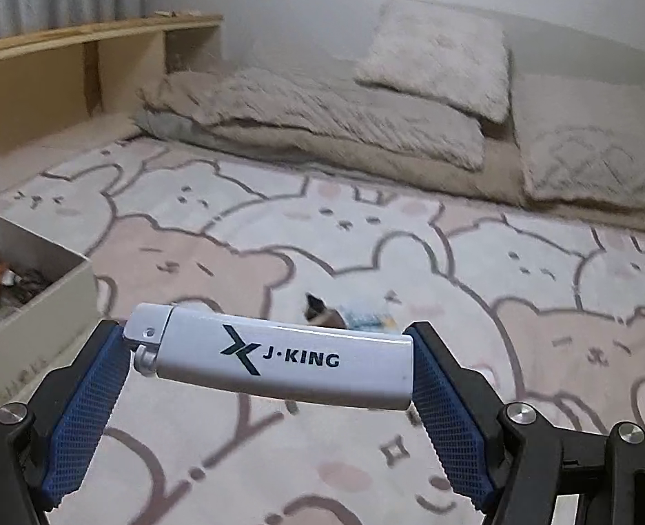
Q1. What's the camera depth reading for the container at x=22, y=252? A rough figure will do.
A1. Its depth is about 40 cm.

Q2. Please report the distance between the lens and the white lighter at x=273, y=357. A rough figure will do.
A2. It's 10 cm away.

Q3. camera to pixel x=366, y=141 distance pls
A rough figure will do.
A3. Somewhere near 89 cm.

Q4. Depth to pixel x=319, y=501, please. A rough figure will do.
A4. Estimated at 31 cm.

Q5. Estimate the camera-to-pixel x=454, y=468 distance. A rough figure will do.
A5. Somewhere near 8 cm.

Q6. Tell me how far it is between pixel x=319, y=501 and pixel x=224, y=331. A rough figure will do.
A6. It comes to 27 cm.

